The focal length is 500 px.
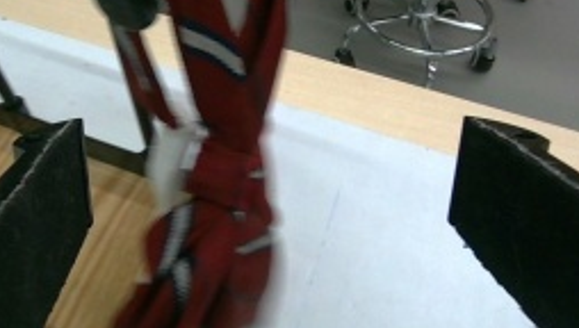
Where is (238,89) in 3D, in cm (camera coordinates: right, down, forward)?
(-1.3, -1.9, 12.6)

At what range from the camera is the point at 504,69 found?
4.293 feet

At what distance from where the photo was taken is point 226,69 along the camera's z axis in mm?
120

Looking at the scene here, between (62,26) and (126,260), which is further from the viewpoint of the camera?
(62,26)

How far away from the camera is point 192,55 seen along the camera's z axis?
0.374ft

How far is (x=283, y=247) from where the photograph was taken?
262mm

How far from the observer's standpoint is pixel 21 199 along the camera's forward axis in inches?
2.72

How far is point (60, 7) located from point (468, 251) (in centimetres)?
34.1

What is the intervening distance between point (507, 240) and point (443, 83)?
4.024 feet

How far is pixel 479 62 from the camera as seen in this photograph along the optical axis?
4.158ft

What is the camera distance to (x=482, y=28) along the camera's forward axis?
121.9 cm

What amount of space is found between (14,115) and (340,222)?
7.41 inches

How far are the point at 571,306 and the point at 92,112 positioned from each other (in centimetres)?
27.9

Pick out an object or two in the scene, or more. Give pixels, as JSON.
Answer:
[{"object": "red striped bow tie", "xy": [215, 187]}]

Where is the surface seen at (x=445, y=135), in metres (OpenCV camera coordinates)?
(0.100, -0.019, 0.341)

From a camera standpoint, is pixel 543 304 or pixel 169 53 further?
pixel 169 53

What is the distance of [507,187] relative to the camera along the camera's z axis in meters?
0.092

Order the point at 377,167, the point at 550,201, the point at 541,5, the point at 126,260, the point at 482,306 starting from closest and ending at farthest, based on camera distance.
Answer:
the point at 550,201 → the point at 126,260 → the point at 482,306 → the point at 377,167 → the point at 541,5
